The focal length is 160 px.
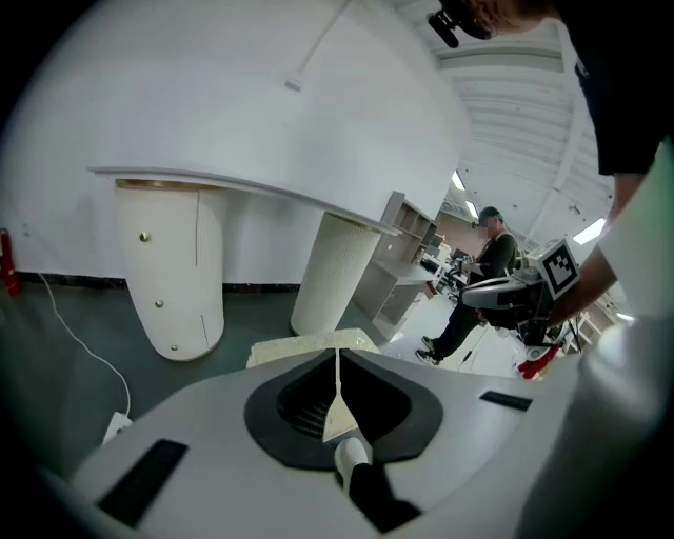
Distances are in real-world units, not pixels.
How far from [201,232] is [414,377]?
0.55m

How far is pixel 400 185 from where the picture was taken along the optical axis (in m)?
1.08

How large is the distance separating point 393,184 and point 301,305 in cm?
104.0

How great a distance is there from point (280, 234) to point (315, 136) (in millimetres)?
584

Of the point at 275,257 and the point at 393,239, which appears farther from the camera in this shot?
the point at 393,239

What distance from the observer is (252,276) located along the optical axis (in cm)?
99.5

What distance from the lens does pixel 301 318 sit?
2.756 feet

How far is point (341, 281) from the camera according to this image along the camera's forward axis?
0.71 m

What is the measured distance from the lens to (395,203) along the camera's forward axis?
114.2 centimetres

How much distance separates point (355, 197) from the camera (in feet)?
3.22

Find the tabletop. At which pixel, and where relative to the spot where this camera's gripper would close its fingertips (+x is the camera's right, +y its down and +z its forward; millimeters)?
(264, 190), offset (-178, -245, 226)

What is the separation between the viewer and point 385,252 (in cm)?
149.8

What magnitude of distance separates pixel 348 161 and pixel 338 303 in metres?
0.81

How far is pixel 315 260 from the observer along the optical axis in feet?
2.35

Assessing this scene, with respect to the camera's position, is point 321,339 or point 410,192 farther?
point 410,192

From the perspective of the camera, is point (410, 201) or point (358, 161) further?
point (410, 201)

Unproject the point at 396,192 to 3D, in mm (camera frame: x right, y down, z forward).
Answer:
(461, -604, 1108)

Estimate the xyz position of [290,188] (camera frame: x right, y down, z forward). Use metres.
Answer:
(-0.249, -0.440, 0.783)

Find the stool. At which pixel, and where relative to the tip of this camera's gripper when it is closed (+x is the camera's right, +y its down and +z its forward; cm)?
[305, 345], offset (-8.7, 14.2, 27.6)
